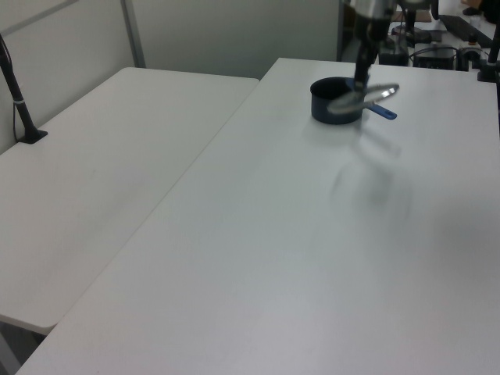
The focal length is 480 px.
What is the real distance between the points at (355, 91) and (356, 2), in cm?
19.5
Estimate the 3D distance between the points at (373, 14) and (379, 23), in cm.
3.0
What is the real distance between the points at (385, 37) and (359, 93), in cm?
13.6
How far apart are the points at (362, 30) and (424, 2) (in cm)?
18.1
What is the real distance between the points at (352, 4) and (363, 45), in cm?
9.0
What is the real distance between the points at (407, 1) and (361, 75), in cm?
22.4
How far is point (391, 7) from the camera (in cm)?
98.7
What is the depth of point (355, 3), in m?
1.01
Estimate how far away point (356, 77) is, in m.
1.07
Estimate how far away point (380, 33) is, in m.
1.02
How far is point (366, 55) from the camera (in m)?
1.05
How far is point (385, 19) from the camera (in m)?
1.03
